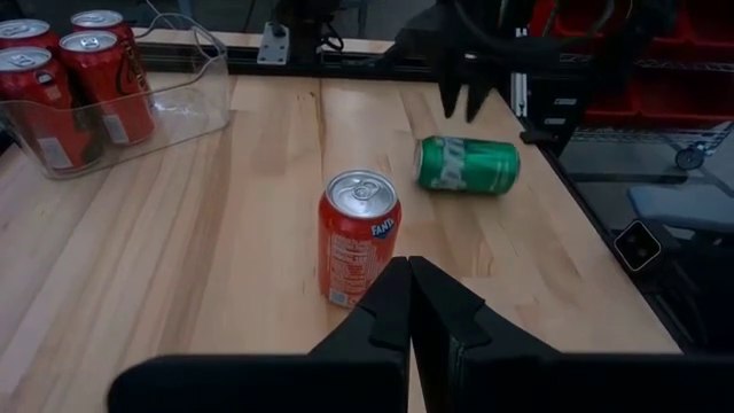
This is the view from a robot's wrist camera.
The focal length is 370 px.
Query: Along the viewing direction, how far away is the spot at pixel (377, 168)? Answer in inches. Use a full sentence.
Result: From the viewpoint of this photo, the spot at pixel (377, 168) is 19.8 inches away.
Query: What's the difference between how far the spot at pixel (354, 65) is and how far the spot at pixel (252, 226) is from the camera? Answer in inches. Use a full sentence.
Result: The difference in camera distance, the spot at pixel (354, 65) minus the spot at pixel (252, 226), is 10.2 inches.
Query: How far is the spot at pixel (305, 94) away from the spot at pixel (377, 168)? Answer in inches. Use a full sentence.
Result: The spot at pixel (377, 168) lies at a distance from the spot at pixel (305, 94) of about 8.5 inches.
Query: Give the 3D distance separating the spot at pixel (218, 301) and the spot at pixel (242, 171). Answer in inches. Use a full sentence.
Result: Measured in 3D, the distance from the spot at pixel (218, 301) to the spot at pixel (242, 171) is 7.3 inches.
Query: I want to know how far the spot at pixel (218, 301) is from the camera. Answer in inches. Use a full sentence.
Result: The distance between the camera and the spot at pixel (218, 301) comes out to 13.5 inches.
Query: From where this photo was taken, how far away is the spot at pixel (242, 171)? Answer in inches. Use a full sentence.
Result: The spot at pixel (242, 171) lies at roughly 18.6 inches from the camera.
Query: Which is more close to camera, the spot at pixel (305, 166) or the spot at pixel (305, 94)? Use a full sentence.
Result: For the spot at pixel (305, 166) versus the spot at pixel (305, 94), closer to the camera is the spot at pixel (305, 166).
